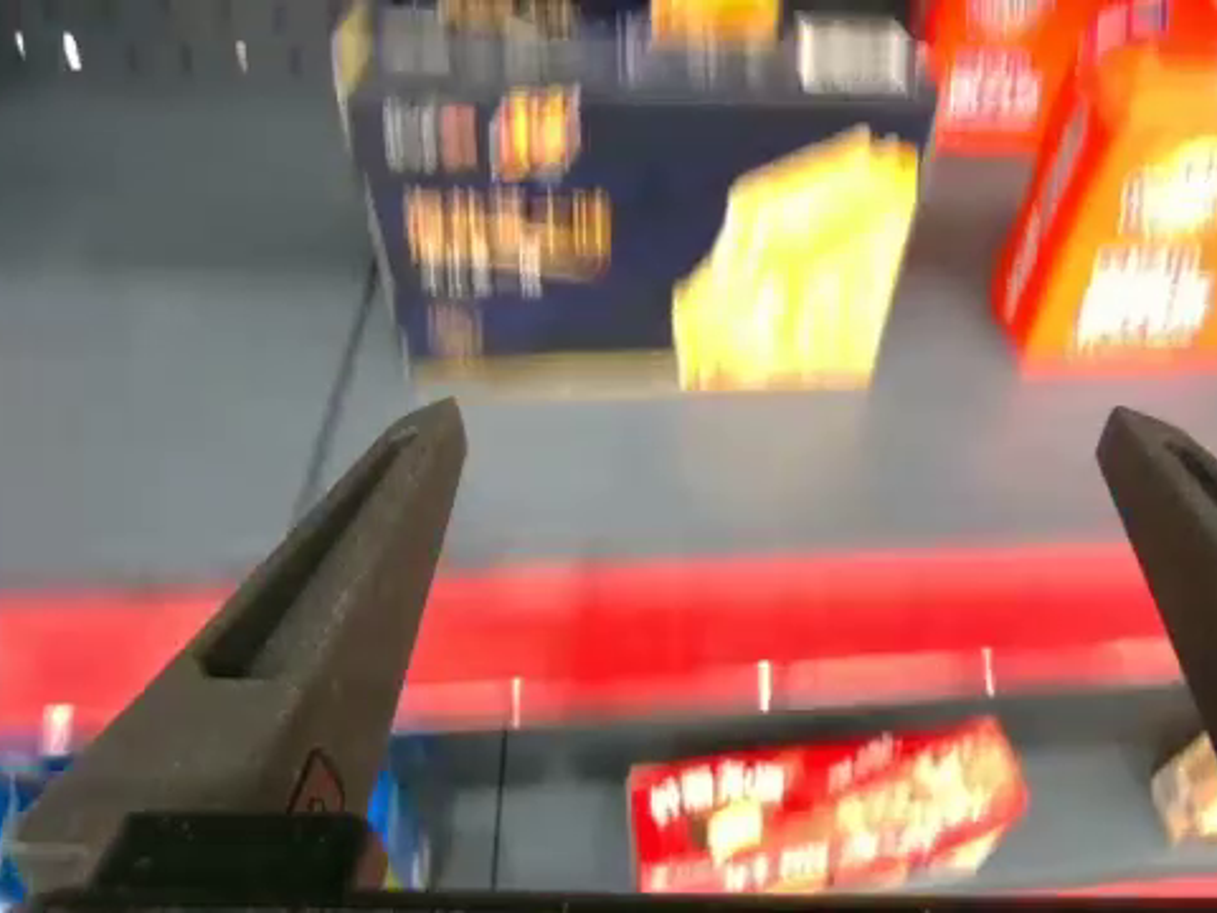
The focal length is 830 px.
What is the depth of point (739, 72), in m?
0.248
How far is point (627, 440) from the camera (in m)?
0.286
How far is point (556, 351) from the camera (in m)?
0.305
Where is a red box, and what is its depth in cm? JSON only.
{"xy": [802, 820], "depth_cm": 51.9}
